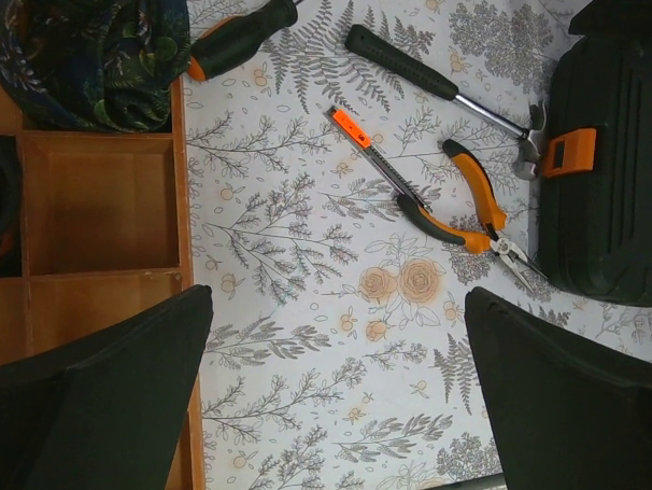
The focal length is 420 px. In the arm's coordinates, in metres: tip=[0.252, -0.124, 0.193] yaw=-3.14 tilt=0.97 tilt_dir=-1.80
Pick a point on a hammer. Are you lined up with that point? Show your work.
Hammer: at (362, 42)
Where the gripper would land if it went straight down: (264, 277)
Error right in the picture ≈ 0.072 m
Error up in the picture ≈ 0.192 m
Picture right, in the arm's axes = (cos(yaw), sin(yaw)) = (cos(-3.14), sin(-3.14)) = (-1.000, -0.002)
Picture up, in the arm's axes = (-sin(yaw), cos(yaw)) = (0.002, -1.000)
Move = error right · picture right + error up · picture up = 0.072 · (-1.000, -0.002) + 0.192 · (0.002, -1.000) = (-0.072, -0.192) m
Goal = tip + move = (0.252, -0.124) + (-0.072, -0.192) = (0.180, -0.316) m
Length of the move = √((-0.072)² + (-0.192)²) = 0.205 m
Lined up (within 0.02 m)? 0.205 ≥ 0.02, so no
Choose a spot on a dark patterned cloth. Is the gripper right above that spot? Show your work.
Dark patterned cloth: at (99, 53)
Where the gripper would land if it went straight down: (264, 277)
Error right in the picture ≈ -0.102 m
Error up in the picture ≈ 0.125 m
Picture right, in the arm's axes = (cos(yaw), sin(yaw)) = (cos(-3.14), sin(-3.14)) = (-1.000, -0.002)
Picture up, in the arm's axes = (-sin(yaw), cos(yaw)) = (0.002, -1.000)
Move = error right · picture right + error up · picture up = -0.102 · (-1.000, -0.002) + 0.125 · (0.002, -1.000) = (0.102, -0.125) m
Goal = tip + move = (0.252, -0.124) + (0.102, -0.125) = (0.354, -0.249) m
Length of the move = √(0.102² + (-0.125)²) = 0.161 m
Lined up (within 0.02 m)? 0.161 ≥ 0.02, so no
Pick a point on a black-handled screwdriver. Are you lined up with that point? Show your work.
Black-handled screwdriver: at (230, 42)
Where the gripper would land if it went straight down: (264, 277)
Error right in the picture ≈ -0.031 m
Error up in the picture ≈ 0.167 m
Picture right, in the arm's axes = (cos(yaw), sin(yaw)) = (cos(-3.14), sin(-3.14)) = (-1.000, -0.002)
Picture up, in the arm's axes = (-sin(yaw), cos(yaw)) = (0.002, -1.000)
Move = error right · picture right + error up · picture up = -0.031 · (-1.000, -0.002) + 0.167 · (0.002, -1.000) = (0.031, -0.167) m
Goal = tip + move = (0.252, -0.124) + (0.031, -0.167) = (0.283, -0.291) m
Length of the move = √(0.031² + (-0.167)²) = 0.170 m
Lined up (within 0.02 m)? 0.170 ≥ 0.02, so no
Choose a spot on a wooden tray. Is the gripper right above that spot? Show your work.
Wooden tray: at (105, 249)
Where the gripper would land if it went straight down: (264, 277)
Error right in the picture ≈ -0.110 m
Error up in the picture ≈ 0.020 m
Picture right, in the arm's axes = (cos(yaw), sin(yaw)) = (cos(-3.14), sin(-3.14)) = (-1.000, -0.002)
Picture up, in the arm's axes = (-sin(yaw), cos(yaw)) = (0.002, -1.000)
Move = error right · picture right + error up · picture up = -0.110 · (-1.000, -0.002) + 0.020 · (0.002, -1.000) = (0.110, -0.020) m
Goal = tip + move = (0.252, -0.124) + (0.110, -0.020) = (0.362, -0.144) m
Length of the move = √(0.110² + (-0.020)²) = 0.112 m
Lined up (within 0.02 m)? 0.112 ≥ 0.02, so no
